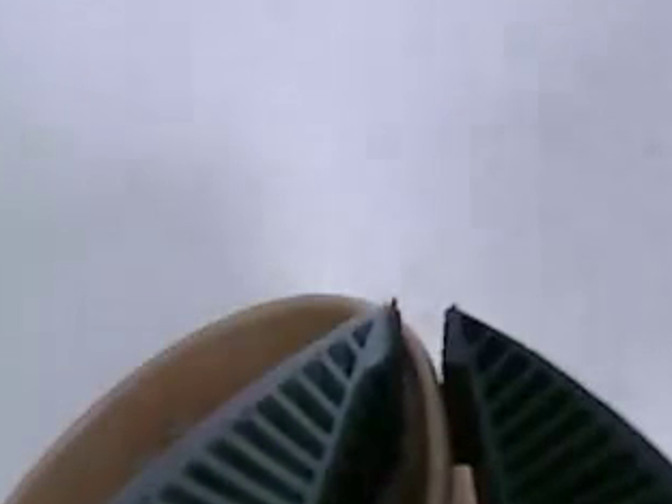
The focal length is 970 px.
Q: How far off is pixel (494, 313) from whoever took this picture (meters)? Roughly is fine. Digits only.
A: 0.19
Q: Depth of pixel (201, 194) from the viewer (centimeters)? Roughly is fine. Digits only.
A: 19
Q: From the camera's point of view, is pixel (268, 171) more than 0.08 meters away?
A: yes
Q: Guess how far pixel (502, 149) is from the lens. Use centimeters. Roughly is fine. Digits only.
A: 17
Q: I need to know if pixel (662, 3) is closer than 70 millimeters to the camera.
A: no
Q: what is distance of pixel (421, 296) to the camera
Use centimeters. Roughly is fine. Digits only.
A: 19
